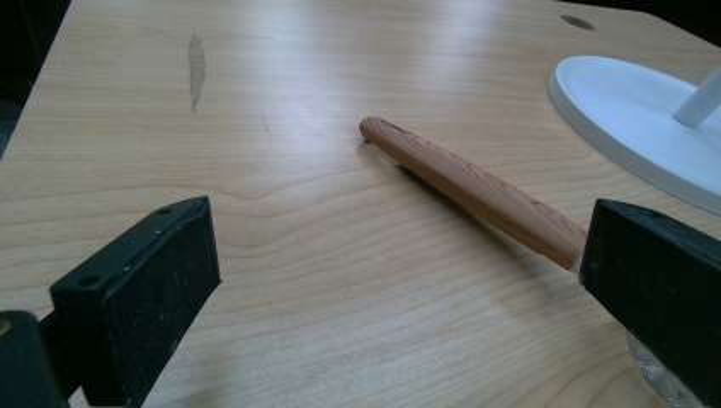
Point 179,220 — depth? A rough figure will do. Reply in plain English. 75 millimetres from the camera.
Point 458,279 — depth? A rough figure will do. Reply in plain English. 148 millimetres from the camera.
Point 519,24 — depth? A rough figure will do. Reply in plain English. 420 millimetres from the camera.
Point 555,233 — depth? A rough figure will do. Reply in plain English. 142 millimetres from the camera.
Point 198,187 — depth? A rough figure will do. Reply in plain English. 154 millimetres from the camera.
Point 410,303 — depth? A rough figure will do. Reply in plain English. 136 millimetres from the camera.
